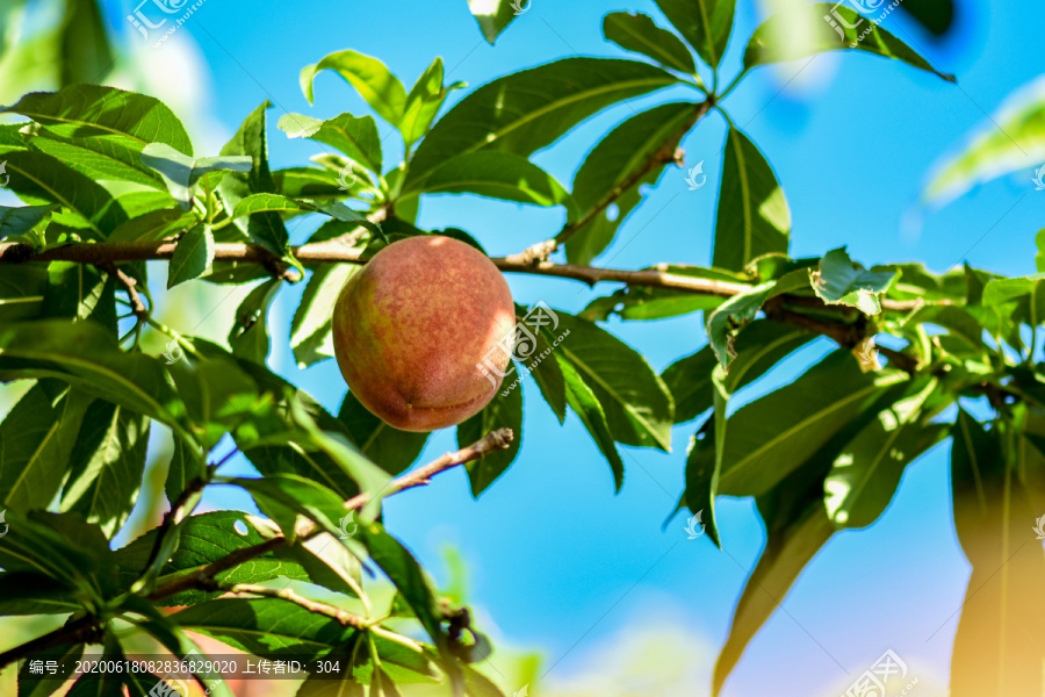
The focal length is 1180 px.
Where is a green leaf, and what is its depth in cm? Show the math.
Position in the image: (533, 109)
Opposite edges: (412, 158), (658, 67)
Apparent size = √((658 − 412)² + (158 − 67)²) = 262 px
Real size ≈ 9.9 cm
Distance from the camera = focal length × real size ÷ apparent size = 1180 × 9.9 ÷ 262 = 44.6 cm
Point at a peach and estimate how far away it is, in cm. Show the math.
Position in the image: (424, 332)
Opposite edges: (403, 430), (447, 237)
Apparent size = √((447 − 403)² + (430 − 237)²) = 198 px
Real size ≈ 5.8 cm
Distance from the camera = focal length × real size ÷ apparent size = 1180 × 5.8 ÷ 198 = 34.6 cm
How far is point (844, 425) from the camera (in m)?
0.462
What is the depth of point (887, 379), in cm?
45.3
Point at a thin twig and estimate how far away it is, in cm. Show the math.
Position in the image: (301, 602)
Opposite edges: (222, 586), (366, 622)
Apparent size = √((366 − 222)² + (622 − 586)²) = 148 px
Real size ≈ 4.2 cm
Distance from the camera = focal length × real size ÷ apparent size = 1180 × 4.2 ÷ 148 = 33.5 cm
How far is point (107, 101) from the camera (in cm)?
34.1
